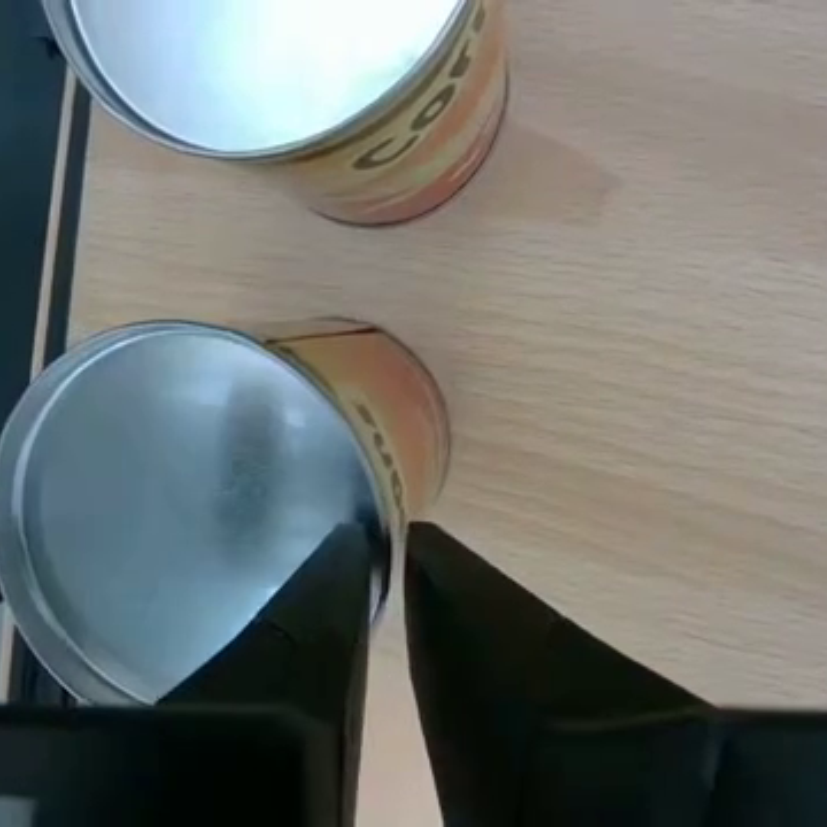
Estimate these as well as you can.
### How far away along the pointing direction is the silver-topped can at (338, 93) from the gripper fingertips?
12 millimeters

### What left-right and up-down translation of the end effector aligns it with the silver-topped can at (338, 93), leaving depth alone?
Left by 7 millimeters, then up by 63 millimeters

